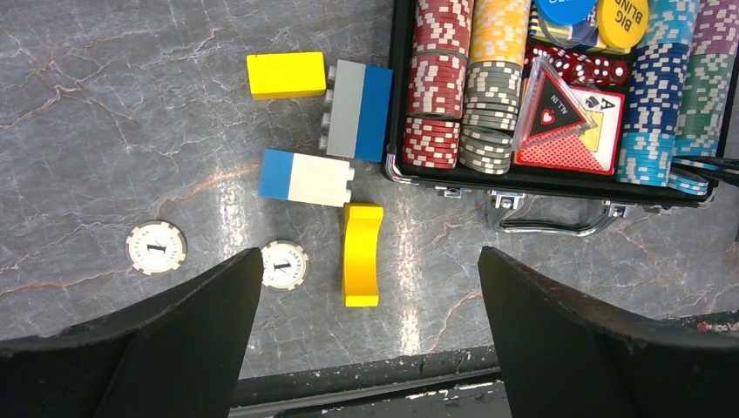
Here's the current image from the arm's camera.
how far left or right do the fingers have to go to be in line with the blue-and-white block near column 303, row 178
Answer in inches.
Left by 1.8 in
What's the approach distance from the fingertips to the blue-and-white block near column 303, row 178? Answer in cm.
9.7 cm
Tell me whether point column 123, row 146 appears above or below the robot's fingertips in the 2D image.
Above
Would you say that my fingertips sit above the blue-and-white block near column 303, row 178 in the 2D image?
No
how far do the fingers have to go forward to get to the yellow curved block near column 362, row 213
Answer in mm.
91 mm
